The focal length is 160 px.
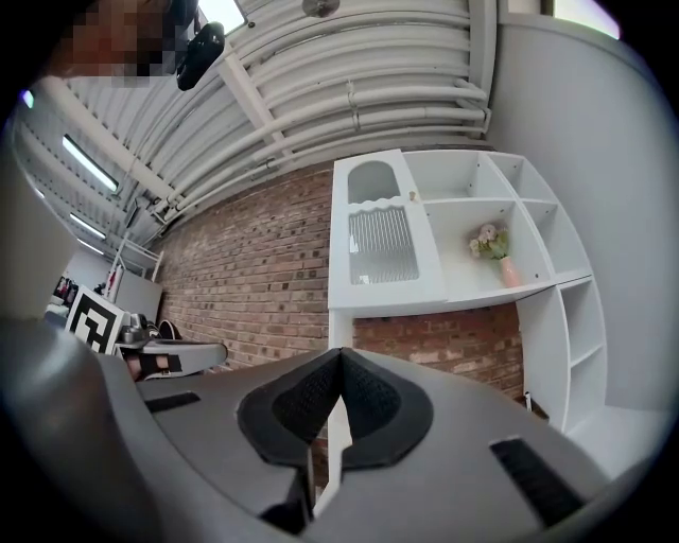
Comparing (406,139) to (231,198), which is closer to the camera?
(406,139)

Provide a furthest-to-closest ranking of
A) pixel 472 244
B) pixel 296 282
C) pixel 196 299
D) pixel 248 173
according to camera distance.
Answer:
pixel 248 173 → pixel 196 299 → pixel 296 282 → pixel 472 244

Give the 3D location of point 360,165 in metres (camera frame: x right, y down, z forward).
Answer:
(0.079, -0.438, 0.599)

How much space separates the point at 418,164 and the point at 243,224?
1.32 m

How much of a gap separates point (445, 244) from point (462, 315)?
317mm

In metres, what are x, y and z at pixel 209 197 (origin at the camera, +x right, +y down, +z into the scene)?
(-1.656, -0.911, 1.573)

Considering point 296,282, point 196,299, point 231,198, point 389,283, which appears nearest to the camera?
point 389,283

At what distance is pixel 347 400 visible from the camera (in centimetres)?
9.4

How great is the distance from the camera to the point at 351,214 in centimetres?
50.9

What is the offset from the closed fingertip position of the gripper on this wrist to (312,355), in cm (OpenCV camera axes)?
(-1.2, 0.3, -1.0)

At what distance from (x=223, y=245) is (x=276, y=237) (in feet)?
1.96

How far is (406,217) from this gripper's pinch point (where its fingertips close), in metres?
0.45

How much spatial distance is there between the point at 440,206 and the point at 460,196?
42.8cm

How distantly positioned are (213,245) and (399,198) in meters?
1.56

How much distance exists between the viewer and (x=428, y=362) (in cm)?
54.5

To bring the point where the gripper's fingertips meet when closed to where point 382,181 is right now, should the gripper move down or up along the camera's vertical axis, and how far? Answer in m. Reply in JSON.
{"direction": "up", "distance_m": 0.380}

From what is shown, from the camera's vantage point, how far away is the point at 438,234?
24.27 inches

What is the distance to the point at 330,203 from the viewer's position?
3.313ft

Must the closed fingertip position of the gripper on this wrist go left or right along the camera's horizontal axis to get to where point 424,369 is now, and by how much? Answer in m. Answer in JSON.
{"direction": "right", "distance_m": 0.053}

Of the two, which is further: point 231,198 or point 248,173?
point 231,198

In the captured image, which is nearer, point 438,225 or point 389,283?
point 389,283

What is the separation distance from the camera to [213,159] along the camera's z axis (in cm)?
103.9

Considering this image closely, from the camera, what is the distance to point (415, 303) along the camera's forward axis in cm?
37.0

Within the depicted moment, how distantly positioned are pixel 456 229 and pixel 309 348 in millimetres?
837

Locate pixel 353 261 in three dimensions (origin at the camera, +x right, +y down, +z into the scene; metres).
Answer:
(0.035, -0.024, 0.446)

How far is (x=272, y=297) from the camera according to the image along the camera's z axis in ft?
2.80

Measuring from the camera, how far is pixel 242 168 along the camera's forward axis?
118.7 centimetres
